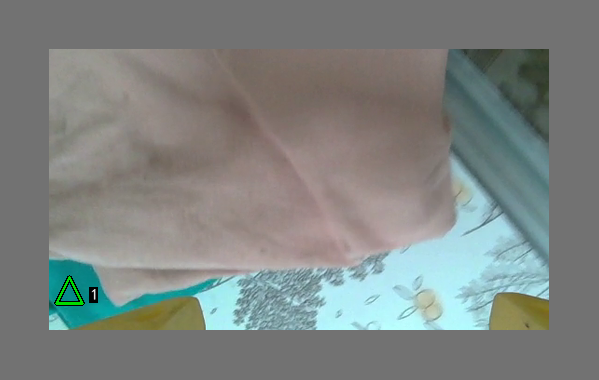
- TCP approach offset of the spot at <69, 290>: 0.07 m.
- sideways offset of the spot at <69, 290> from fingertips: Left 0.14 m.
